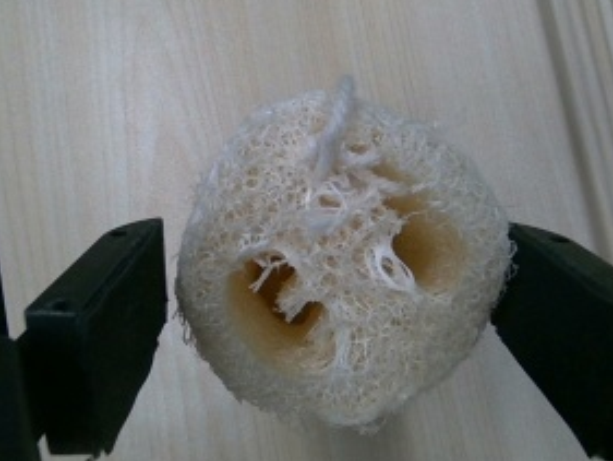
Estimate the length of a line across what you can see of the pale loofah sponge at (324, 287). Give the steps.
Real size ≈ 5.8 cm
Opposite edges: (261, 405), (413, 123)
Size in the image = √((413 - 261)² + (405 - 123)²) = 320 px
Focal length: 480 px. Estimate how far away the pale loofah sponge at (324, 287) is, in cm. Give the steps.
Depth = focal length × real size / size in the image = 480 × 5.8 / 320 = 8.7 cm
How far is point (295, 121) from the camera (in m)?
0.081
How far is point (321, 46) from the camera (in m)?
0.168
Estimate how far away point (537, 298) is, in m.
0.079
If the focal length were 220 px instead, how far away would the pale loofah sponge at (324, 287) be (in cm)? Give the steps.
Depth = focal length × real size / size in the image = 220 × 5.8 / 320 = 4.0 cm
